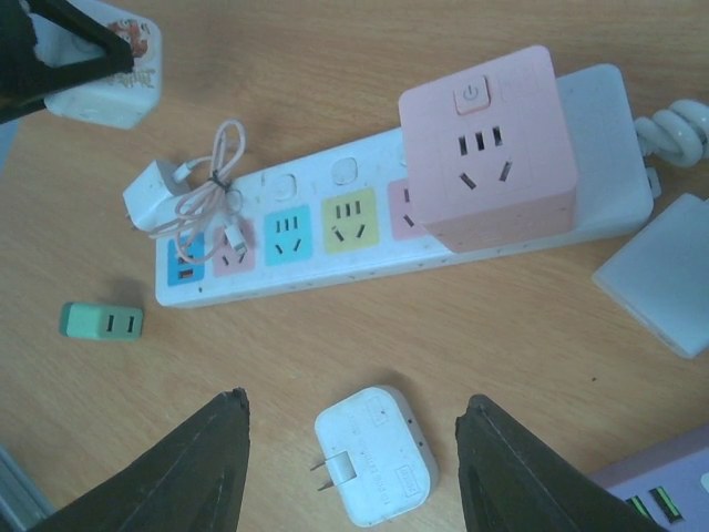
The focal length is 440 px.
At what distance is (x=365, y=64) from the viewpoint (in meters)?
0.30

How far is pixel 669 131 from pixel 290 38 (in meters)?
0.26

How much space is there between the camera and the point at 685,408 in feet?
0.63

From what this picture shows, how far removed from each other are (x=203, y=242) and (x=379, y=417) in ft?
0.53

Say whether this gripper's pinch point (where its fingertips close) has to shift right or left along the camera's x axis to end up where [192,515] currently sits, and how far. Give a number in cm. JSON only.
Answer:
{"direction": "left", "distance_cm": 2.6}

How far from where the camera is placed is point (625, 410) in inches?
7.89

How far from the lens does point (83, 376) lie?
1.216ft

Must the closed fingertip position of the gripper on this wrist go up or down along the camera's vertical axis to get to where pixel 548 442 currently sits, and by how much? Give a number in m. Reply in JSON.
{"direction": "down", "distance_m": 0.054}

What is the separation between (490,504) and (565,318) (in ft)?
0.54

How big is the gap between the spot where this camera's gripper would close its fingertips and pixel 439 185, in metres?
0.10

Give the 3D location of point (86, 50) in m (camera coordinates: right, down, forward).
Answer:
(-0.146, -0.117, 0.238)

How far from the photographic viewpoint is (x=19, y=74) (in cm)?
19.4

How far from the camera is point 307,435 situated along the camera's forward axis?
0.885ft

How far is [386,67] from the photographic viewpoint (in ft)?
0.95

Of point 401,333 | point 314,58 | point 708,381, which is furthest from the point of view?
point 314,58

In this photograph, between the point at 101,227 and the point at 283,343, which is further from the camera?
the point at 101,227

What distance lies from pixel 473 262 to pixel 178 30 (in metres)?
0.34

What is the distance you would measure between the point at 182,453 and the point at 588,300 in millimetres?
208

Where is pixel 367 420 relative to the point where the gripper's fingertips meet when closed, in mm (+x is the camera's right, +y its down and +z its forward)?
(8, 52, 143)

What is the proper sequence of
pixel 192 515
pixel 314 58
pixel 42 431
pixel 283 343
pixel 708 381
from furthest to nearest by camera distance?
pixel 42 431 > pixel 314 58 > pixel 283 343 > pixel 708 381 > pixel 192 515

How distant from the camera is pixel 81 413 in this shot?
36.4 centimetres

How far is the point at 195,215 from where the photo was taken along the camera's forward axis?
273 mm

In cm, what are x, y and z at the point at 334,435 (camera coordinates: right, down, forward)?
(-1.0, 9.7, 24.6)

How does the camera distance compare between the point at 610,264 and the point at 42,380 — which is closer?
the point at 610,264

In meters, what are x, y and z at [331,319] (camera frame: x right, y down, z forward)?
(-0.012, 0.036, 0.276)

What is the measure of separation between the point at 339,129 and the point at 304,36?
88 mm
